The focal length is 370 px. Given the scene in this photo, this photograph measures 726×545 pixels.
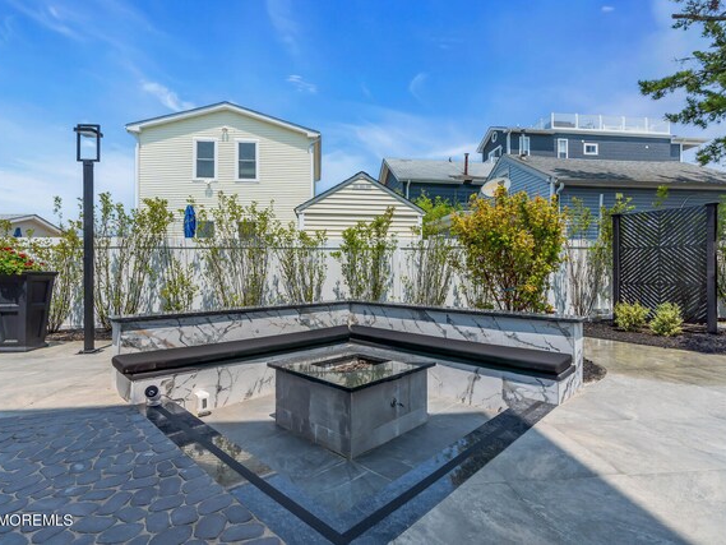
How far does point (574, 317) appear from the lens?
369 cm

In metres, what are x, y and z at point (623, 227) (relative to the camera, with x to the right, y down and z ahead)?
(5.24, -0.90, 7.63)

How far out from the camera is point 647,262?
7.33 metres

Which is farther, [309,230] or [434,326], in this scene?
[309,230]

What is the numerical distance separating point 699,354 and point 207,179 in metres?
11.9

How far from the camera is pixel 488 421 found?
3.06 metres

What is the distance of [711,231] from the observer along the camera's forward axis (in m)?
6.37

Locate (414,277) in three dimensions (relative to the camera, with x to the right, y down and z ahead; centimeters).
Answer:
(104, 11, 767)

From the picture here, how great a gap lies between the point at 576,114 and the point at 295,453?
1066 inches

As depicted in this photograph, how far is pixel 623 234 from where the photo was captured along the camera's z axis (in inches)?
301

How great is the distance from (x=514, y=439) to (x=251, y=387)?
103 inches

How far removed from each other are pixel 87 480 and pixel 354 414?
159 centimetres

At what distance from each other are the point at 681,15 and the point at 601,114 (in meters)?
18.4

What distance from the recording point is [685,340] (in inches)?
240

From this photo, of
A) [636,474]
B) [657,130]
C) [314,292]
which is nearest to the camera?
[636,474]

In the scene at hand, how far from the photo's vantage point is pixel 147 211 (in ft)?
22.9

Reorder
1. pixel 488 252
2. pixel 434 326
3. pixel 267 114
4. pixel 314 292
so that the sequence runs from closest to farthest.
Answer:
1. pixel 434 326
2. pixel 488 252
3. pixel 314 292
4. pixel 267 114

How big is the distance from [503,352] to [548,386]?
0.46 metres

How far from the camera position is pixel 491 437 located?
106 inches

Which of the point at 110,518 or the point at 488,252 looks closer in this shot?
the point at 110,518

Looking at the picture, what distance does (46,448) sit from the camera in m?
2.35

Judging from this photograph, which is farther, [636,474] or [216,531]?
[636,474]

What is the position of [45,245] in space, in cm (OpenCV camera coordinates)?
(-566, -48, 635)
